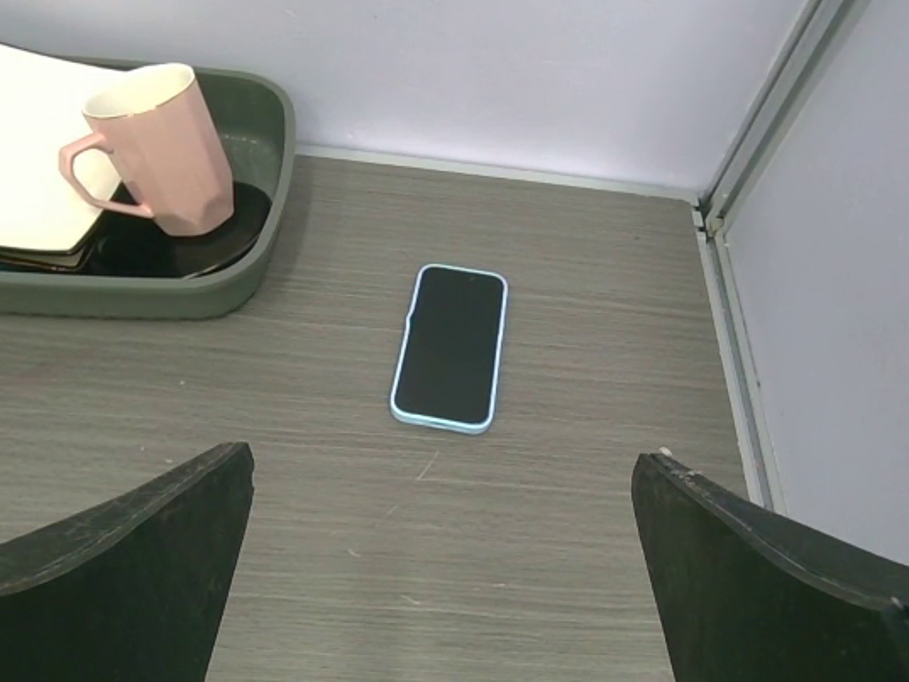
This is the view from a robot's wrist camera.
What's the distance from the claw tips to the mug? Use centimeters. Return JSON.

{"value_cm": 41.9}

